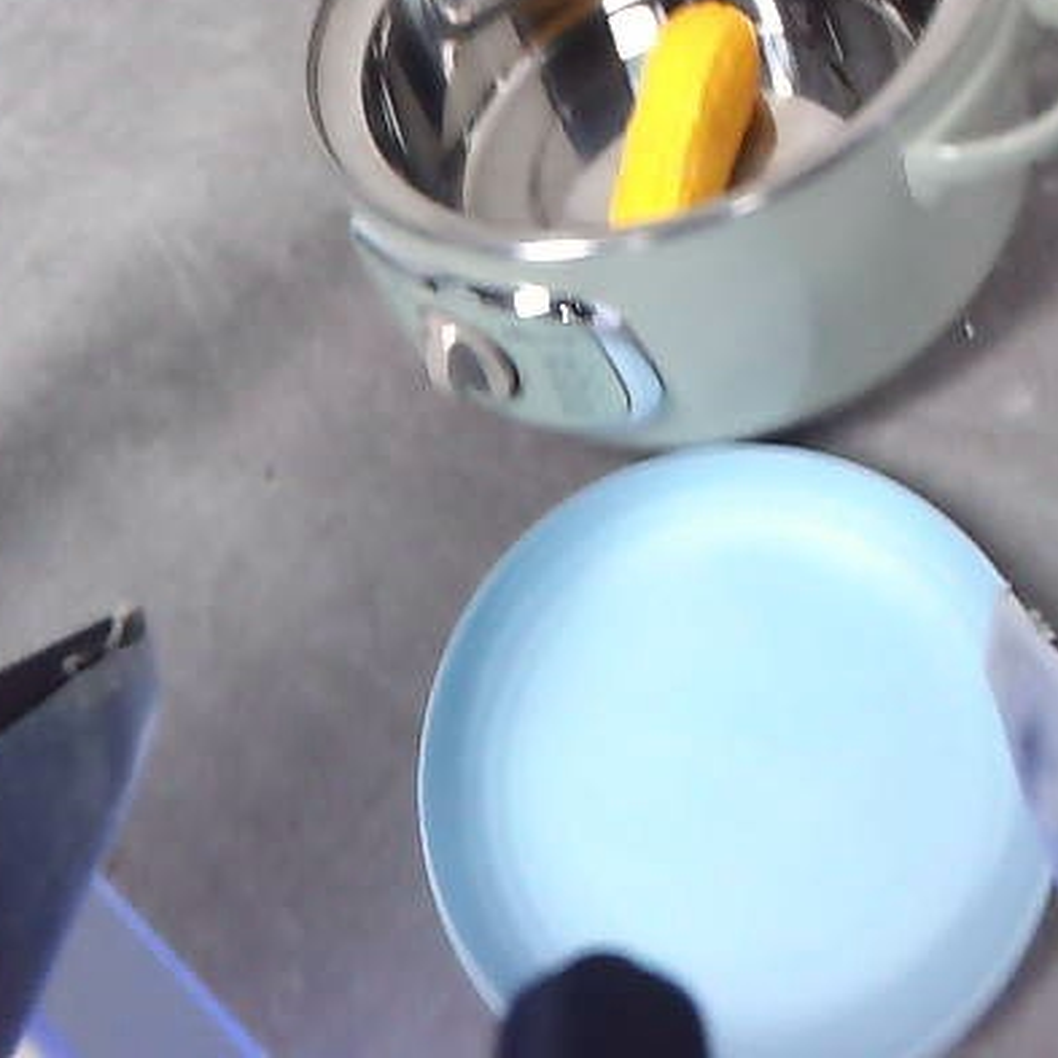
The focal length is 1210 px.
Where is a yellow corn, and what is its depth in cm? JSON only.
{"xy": [698, 95], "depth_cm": 42.4}
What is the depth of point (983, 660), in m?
0.373
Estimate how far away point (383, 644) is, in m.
0.454
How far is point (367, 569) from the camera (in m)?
0.474
